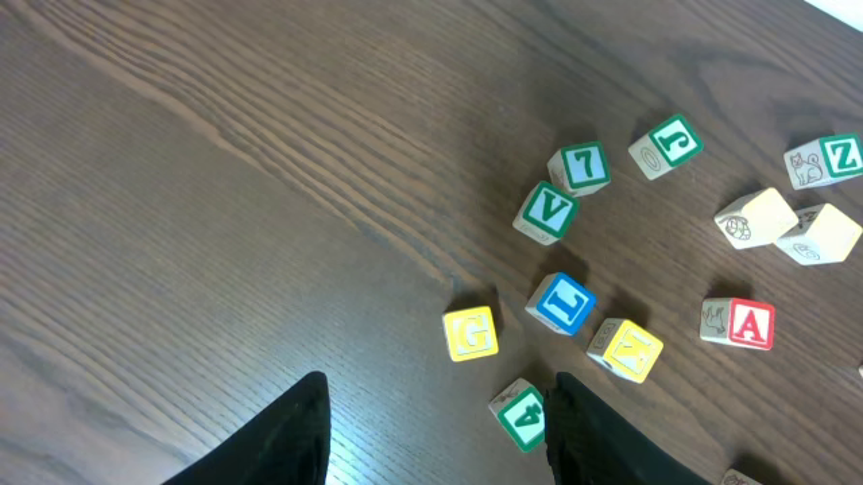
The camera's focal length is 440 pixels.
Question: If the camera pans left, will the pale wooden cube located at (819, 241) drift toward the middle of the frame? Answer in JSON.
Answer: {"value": "no"}

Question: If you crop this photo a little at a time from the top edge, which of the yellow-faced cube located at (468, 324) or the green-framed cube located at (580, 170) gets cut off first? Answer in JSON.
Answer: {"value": "the green-framed cube"}

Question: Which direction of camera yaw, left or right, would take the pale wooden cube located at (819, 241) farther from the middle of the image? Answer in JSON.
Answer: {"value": "left"}

